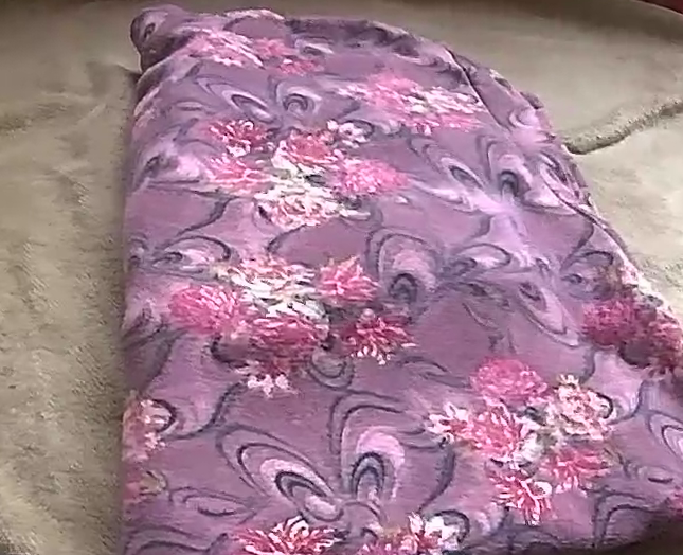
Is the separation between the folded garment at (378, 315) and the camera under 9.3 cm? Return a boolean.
False
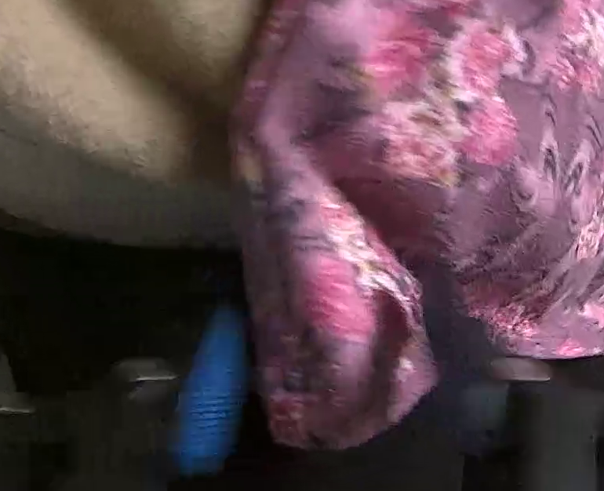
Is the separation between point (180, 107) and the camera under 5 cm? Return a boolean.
False
